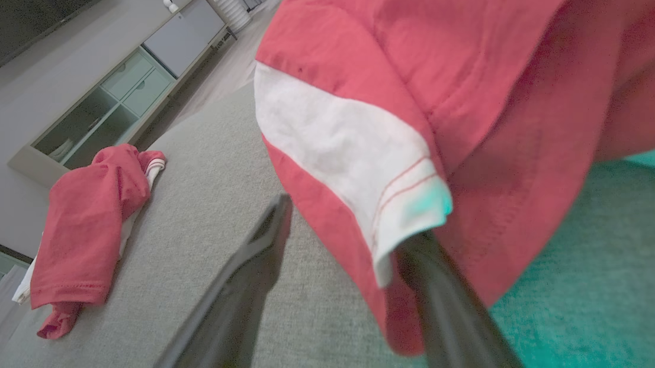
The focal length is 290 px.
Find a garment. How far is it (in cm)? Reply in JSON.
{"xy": [474, 64], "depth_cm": 8.7}
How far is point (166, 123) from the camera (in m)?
2.21
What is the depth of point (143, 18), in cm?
244.7
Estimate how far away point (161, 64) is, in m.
2.13
